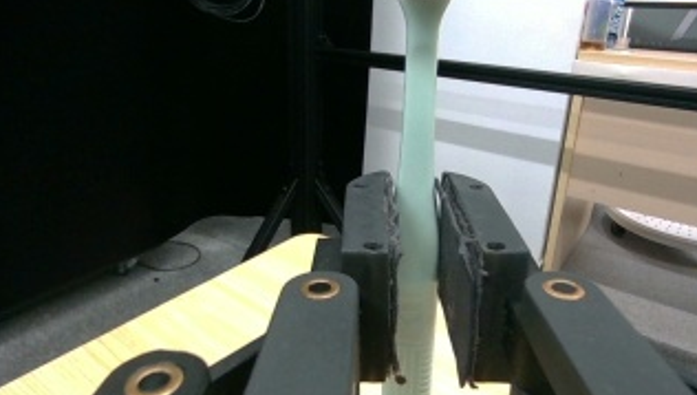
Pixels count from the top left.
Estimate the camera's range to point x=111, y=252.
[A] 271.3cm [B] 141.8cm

B

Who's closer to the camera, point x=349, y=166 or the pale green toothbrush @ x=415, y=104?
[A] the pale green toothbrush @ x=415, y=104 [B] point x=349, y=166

A

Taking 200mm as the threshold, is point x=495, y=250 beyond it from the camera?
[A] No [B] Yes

A

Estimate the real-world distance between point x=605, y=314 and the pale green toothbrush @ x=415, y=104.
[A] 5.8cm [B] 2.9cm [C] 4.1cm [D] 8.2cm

A

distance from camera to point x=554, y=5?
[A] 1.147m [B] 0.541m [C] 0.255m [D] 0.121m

A

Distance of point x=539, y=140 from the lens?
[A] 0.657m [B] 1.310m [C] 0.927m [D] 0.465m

B

